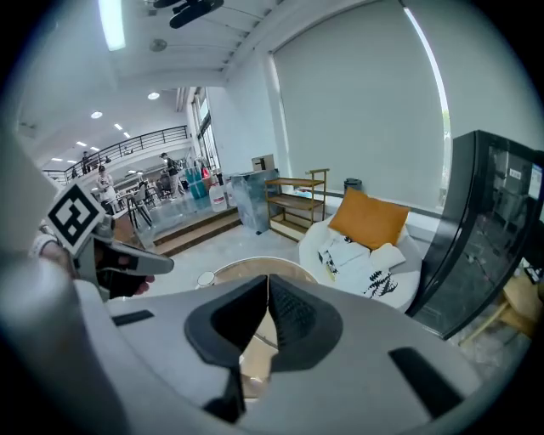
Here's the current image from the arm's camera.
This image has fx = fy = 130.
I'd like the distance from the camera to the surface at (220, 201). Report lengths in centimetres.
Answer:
It's about 218.3 cm away.
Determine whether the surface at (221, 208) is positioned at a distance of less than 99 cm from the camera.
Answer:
no
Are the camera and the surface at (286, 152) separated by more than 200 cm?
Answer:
no
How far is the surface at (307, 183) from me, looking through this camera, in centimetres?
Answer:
The surface at (307, 183) sits about 113.8 cm away.
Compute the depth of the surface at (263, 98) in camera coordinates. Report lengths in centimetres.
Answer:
About 135.2 cm.
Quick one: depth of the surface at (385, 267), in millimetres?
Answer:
640 mm from the camera.
